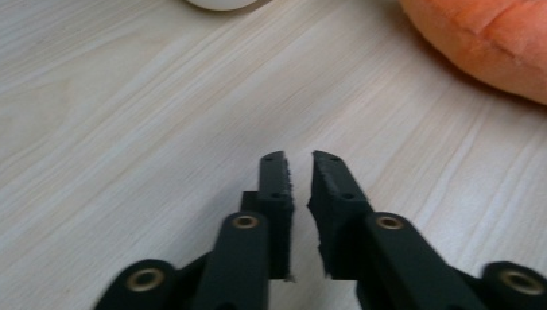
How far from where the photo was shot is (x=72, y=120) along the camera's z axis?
0.142 m

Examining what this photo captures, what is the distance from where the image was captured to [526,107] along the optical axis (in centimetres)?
15.9

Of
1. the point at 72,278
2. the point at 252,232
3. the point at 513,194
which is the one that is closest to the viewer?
the point at 252,232

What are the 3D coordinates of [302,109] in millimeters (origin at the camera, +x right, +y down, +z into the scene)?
(15, -23, 151)

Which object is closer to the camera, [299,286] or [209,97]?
[299,286]

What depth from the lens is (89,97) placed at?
0.149 meters

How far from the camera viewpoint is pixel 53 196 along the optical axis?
127 mm

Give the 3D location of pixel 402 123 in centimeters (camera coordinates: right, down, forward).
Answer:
(6.7, -1.6, 15.1)

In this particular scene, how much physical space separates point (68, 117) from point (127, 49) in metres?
0.049

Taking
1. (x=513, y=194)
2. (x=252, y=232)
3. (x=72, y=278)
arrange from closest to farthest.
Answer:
(x=252, y=232), (x=72, y=278), (x=513, y=194)

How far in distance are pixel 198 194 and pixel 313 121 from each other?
0.217ft

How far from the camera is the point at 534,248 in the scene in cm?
12.7

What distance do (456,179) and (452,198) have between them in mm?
10

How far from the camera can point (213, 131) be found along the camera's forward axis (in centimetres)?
14.4

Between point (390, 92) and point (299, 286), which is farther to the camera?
point (390, 92)

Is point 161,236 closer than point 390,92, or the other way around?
point 161,236

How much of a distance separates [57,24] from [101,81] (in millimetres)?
52

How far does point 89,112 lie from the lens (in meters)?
0.145

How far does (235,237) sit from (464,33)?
0.478 feet

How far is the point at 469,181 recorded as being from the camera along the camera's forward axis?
0.139 meters

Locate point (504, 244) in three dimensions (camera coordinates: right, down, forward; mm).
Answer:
(101, 39, 127)

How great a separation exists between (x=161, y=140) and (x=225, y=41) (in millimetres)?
71

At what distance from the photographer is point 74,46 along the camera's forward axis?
0.531ft
